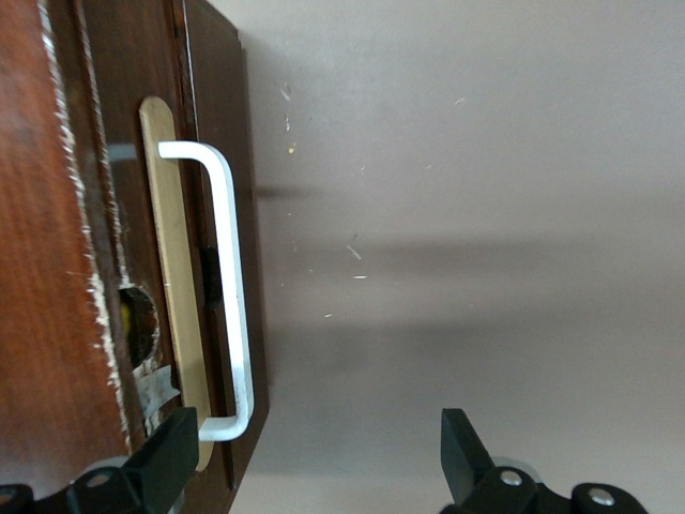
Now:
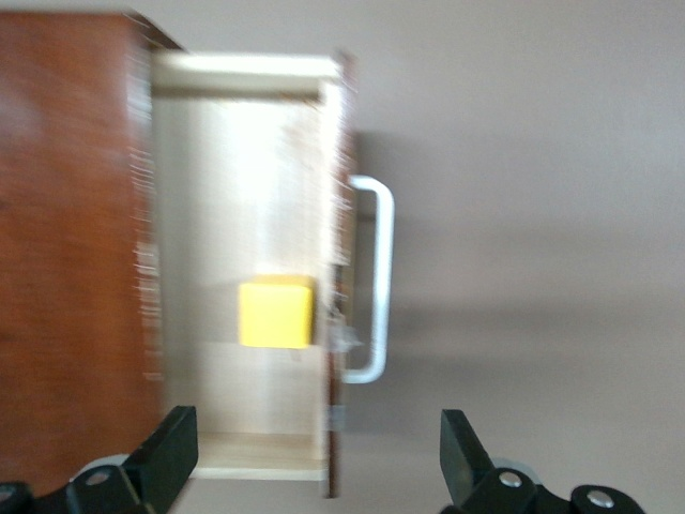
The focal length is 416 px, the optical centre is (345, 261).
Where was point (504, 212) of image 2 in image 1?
[606, 174]
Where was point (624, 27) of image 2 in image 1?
out of view
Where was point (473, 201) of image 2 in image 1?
[563, 161]
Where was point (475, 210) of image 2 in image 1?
[566, 173]
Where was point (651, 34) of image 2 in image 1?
out of view
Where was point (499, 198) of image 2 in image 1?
[600, 155]
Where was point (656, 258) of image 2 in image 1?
out of view
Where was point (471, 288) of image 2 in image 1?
[556, 278]
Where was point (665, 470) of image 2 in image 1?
out of view
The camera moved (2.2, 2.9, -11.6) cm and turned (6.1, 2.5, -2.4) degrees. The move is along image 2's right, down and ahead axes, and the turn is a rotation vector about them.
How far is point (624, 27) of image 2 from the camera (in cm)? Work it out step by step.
In image 1: out of view, so can't triangulate
Depth ≈ 43.4 cm
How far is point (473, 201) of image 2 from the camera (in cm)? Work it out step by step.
In image 1: (563, 161)
Lens distortion: small
With the camera's turn undone = (563, 161) rotated by (-6.1, -2.5, 2.4) degrees = (540, 217)
Disparity in x = 540 - 473 = 67 px
Pixels from centre = 540 - 345 = 195 px
Depth = (focal length · move right - pixels from centre · move ahead) / disparity = (416 · 2.2 - 195 · (-11.6)) / 67 = (915.2 - (-2262)) / 67 = 3177.2 / 67 = 47.4 cm
